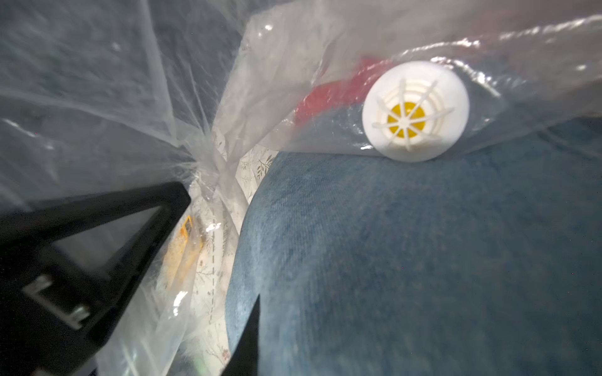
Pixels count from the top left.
Give the 3D distance separating the point at [191, 326] and the point at [86, 282]. Give it in cm.
=> 39.7 centimetres.
please estimate depth for the point at [277, 336]
Give it in cm.
=> 6.8 centimetres.
Say whether the point at [97, 299] is located less than 6 centimetres from the camera that shot this.
=> Nope.
Tell me the distance from the viewpoint to the point at [62, 265]. Give it in cm.
=> 7.9 centimetres.
Determine whether the point at [57, 335] is located at a distance greater than 4 centimetres from the camera.
=> Yep.
Out of the point at [86, 282] and the point at [191, 326], which one is the farther away?
=> The point at [191, 326].
I'd like to know the distance between the point at [57, 335] and the point at [97, 299]. Give it in cm.
=> 1.4 centimetres.
How far is the point at [245, 344] from where the picture was taken? Give it in cm.
=> 6.5 centimetres.
